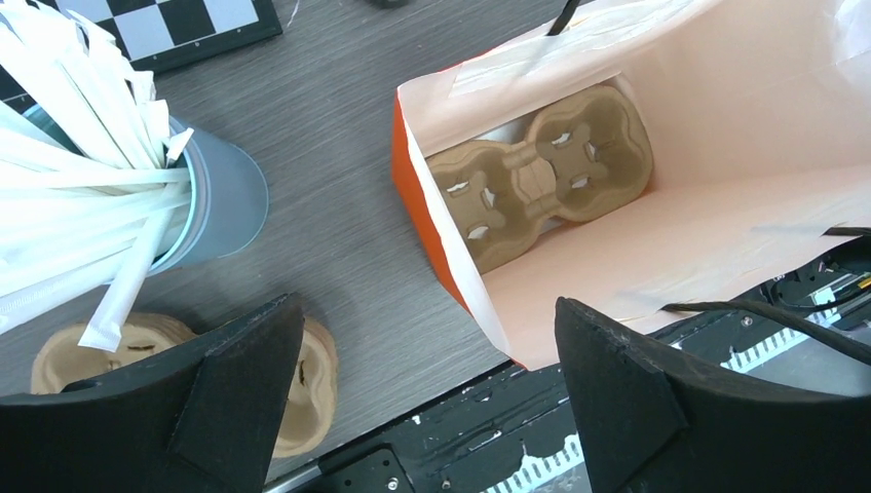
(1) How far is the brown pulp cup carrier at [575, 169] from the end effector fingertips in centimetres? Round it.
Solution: 32 centimeters from the fingertips.
